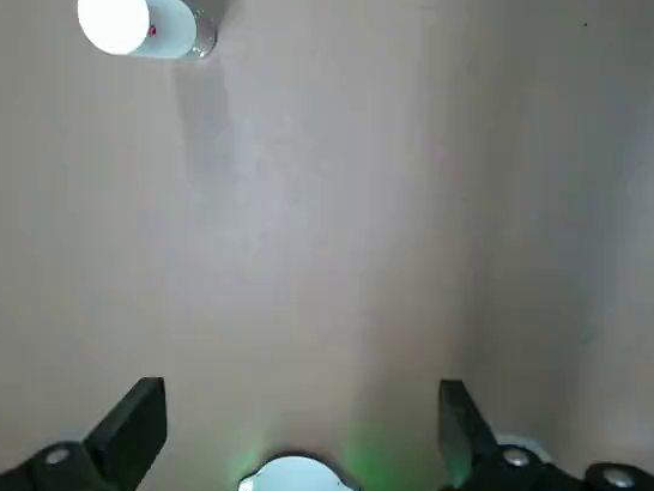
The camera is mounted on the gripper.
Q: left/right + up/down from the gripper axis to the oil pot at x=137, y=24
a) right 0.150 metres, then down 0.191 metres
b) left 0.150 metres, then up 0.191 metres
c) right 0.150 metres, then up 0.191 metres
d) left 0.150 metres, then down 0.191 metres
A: b
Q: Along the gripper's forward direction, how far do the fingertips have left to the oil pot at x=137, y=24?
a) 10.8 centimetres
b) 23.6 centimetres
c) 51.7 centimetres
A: b
